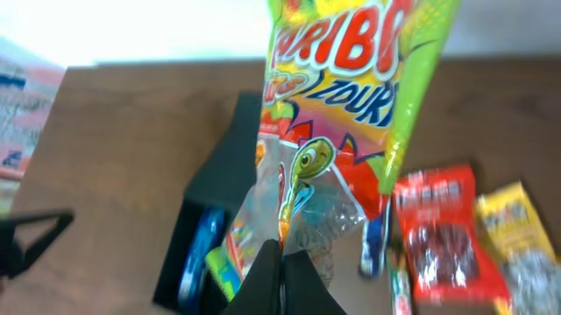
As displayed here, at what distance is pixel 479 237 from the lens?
35.3 centimetres

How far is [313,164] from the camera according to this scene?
103 mm

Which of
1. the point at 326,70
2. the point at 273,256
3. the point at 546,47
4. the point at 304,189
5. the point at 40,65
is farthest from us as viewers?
the point at 40,65

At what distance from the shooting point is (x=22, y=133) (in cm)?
101.9

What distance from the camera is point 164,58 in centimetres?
72.4

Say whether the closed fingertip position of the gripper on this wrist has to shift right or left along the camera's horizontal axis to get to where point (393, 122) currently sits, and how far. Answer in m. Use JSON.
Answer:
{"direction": "right", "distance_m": 0.043}

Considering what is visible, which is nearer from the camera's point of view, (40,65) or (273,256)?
(273,256)

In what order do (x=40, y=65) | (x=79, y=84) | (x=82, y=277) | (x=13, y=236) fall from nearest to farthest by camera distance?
1. (x=13, y=236)
2. (x=82, y=277)
3. (x=79, y=84)
4. (x=40, y=65)

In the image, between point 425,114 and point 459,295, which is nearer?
point 459,295

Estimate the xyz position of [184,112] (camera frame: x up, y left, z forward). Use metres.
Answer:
(0.101, 0.215, 0.655)

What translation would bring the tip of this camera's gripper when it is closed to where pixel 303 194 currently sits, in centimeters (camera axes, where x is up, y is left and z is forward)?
(2.2, -0.9, 0.4)

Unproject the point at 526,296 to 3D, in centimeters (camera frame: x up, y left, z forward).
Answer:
(-16.7, -29.7, 33.7)

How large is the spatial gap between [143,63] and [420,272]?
30.95 inches

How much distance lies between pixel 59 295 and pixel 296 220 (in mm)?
816

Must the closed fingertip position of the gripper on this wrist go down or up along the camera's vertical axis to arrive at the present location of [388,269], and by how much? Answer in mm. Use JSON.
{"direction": "down", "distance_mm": 128}

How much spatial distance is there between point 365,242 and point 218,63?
1.625 ft

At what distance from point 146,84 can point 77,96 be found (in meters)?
0.274

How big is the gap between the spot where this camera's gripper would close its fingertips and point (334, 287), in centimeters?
39.5

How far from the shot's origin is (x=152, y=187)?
2.074 ft

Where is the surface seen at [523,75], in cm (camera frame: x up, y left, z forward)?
(12.0, -36.6, 41.9)

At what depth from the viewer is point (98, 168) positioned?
2.346 feet

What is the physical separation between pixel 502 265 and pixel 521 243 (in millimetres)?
35

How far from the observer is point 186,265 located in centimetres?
49.4

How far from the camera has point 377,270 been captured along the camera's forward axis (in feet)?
1.374

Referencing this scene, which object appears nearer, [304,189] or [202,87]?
[304,189]

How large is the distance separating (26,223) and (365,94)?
0.405 meters

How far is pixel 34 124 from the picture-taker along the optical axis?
1.045 m
